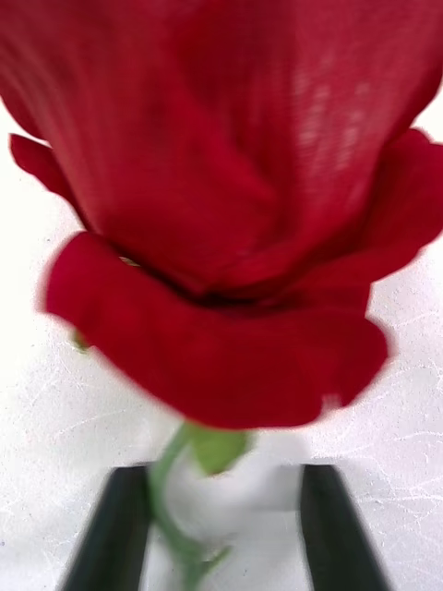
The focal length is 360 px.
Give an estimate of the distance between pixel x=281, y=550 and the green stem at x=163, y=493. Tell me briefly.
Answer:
1.5 inches
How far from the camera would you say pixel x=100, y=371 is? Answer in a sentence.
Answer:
I'd estimate 3.9 inches.
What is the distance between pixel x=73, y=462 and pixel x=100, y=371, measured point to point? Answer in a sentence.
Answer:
They're about 1.1 inches apart.
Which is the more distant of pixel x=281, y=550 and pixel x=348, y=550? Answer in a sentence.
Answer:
Pixel x=281, y=550 is more distant.
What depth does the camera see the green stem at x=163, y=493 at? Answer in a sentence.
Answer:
Its depth is about 4.0 inches.
